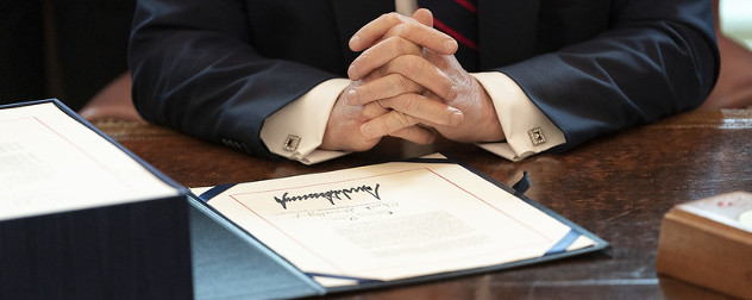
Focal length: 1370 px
> With the gripper opened to 0.2 ft, will the white shirt cuff seen at (304, 124) fit between the fingers? (yes/no)
no
> how far the white shirt cuff seen at (304, 124) from the white document page seen at (392, 220)
In feet, please. Tell me briefly.
roughly 1.1 ft
> What's the distance from my viewpoint to the white document page seen at (392, 220)? In feet, please. Tell me briefly.
Close to 4.0 ft.
> What size is the white document page seen at (392, 220) along its longest edge? In feet, please. Tell me briefly.
I'd say 1.1 ft.
